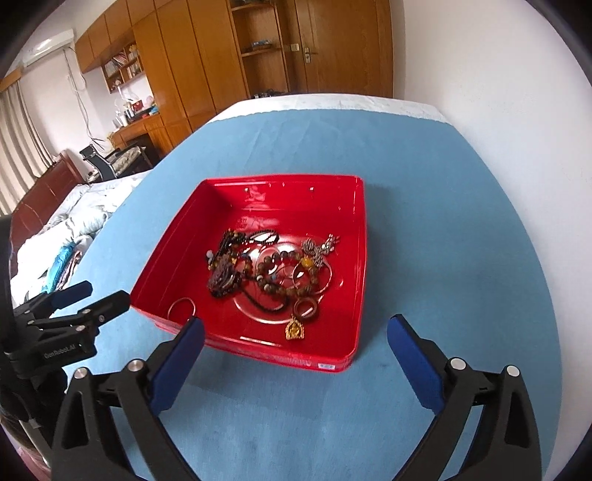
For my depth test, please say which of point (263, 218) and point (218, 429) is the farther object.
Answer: point (263, 218)
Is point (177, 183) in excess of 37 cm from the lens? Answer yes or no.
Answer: yes
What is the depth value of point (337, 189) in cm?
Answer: 31.0
